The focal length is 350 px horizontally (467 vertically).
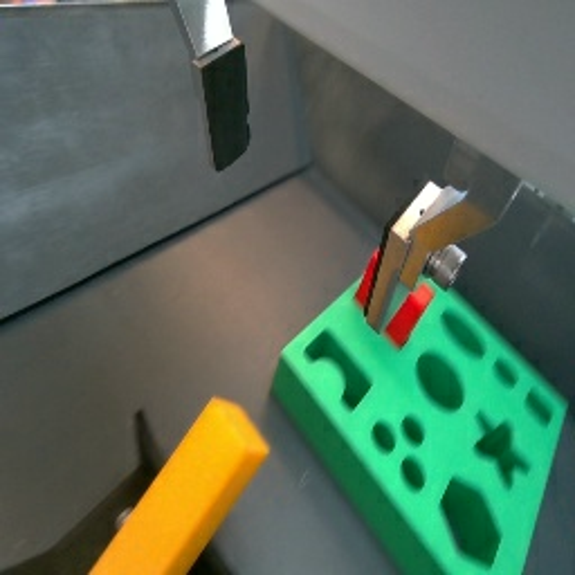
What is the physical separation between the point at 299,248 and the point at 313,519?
266 mm

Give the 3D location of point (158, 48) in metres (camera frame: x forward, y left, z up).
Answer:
(0.432, 0.152, 0.223)

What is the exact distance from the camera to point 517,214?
1.447 ft

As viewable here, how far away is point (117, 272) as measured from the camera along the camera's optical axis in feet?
1.286

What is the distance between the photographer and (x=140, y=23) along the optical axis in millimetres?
418

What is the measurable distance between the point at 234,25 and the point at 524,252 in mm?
461

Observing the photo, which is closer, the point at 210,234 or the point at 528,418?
the point at 528,418

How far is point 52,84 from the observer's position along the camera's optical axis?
0.356 metres

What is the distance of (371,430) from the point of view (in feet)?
1.016

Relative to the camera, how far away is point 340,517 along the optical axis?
313 millimetres

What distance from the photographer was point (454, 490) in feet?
1.030

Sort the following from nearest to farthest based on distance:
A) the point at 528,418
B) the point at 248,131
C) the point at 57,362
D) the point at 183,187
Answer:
1. the point at 248,131
2. the point at 57,362
3. the point at 528,418
4. the point at 183,187

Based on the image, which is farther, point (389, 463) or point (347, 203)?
point (347, 203)

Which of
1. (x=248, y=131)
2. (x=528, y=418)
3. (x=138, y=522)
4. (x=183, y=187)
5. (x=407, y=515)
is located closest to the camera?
(x=248, y=131)

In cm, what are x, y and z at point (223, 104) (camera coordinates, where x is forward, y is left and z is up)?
(14.7, 2.4, 5.8)

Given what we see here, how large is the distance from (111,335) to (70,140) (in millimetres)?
161

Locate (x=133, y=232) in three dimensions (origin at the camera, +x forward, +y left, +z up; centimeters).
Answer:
(40.3, 17.0, 4.8)

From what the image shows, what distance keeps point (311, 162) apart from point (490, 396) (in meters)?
0.380

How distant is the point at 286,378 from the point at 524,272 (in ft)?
1.106

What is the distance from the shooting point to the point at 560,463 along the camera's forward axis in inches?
15.84

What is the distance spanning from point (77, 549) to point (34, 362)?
0.451 ft

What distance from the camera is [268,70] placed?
548mm

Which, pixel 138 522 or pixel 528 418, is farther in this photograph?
pixel 528 418
